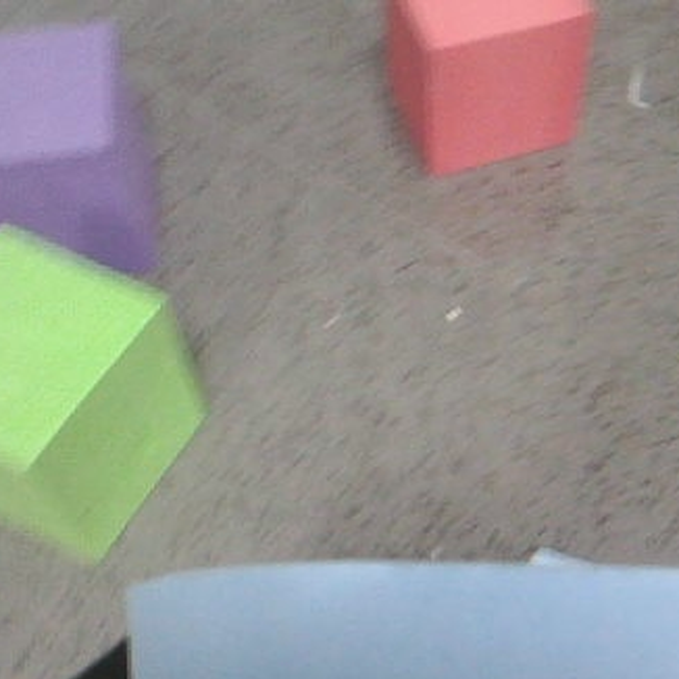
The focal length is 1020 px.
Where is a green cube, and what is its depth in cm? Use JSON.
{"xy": [40, 386], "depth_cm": 28.1}
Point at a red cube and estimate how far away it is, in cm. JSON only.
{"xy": [488, 73], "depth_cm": 37.4}
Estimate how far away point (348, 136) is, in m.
0.42
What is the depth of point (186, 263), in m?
0.39
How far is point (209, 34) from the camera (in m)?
0.45
